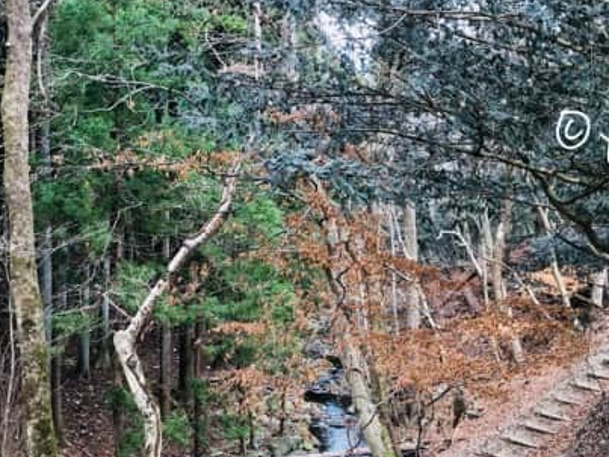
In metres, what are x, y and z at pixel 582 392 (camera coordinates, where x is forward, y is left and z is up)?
(11.02, -4.25, -2.53)

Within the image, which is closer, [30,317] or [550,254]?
[30,317]

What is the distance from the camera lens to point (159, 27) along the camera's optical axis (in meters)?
9.10

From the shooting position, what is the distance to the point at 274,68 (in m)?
4.88

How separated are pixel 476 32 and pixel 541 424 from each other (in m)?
7.68

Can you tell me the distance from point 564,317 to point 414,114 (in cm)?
420

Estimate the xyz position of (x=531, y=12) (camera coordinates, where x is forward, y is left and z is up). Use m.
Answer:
(3.81, -1.20, 1.14)

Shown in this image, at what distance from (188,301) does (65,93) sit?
3.49 m

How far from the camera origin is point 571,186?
17.9 ft

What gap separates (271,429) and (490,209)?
9480 mm

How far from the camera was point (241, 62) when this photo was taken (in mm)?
5369

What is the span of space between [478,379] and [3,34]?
878 centimetres

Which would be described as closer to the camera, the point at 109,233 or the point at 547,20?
the point at 547,20

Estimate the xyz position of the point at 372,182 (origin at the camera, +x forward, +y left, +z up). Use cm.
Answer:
(485, -46, 32)

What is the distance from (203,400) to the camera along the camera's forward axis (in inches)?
450

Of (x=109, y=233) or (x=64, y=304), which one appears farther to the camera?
(x=64, y=304)

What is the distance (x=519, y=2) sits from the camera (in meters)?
3.94

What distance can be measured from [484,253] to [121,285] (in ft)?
22.8

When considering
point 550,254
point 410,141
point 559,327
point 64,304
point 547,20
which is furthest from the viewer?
point 64,304

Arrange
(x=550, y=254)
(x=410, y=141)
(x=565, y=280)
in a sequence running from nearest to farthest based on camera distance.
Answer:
(x=410, y=141) → (x=550, y=254) → (x=565, y=280)

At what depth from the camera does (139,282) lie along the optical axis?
861 centimetres

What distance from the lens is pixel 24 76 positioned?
4434 millimetres

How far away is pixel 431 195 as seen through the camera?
5.38 meters
